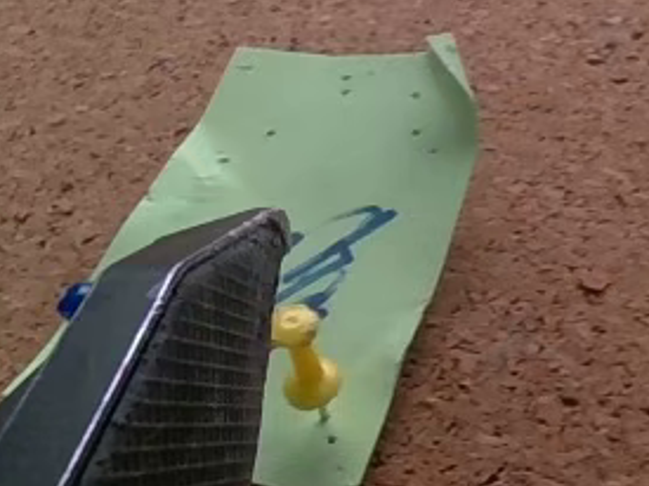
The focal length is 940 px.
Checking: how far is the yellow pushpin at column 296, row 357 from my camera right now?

11.4 cm

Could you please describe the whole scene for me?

A piece of green paper with dark blue marker strokes and several small holes lies against a brown, speckled cork surface. A yellow pushpin is stuck in the paper, and a blue object is partly visible at the left. A dark gripper finger with a ridged face reaches in from the lower left, covering part of the paper.

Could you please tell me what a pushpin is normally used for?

It is normally used to fasten paper or other light items to a board or wall.

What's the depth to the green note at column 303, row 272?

14.1 cm

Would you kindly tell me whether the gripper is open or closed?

Unclear; only one finger is plainly visible.

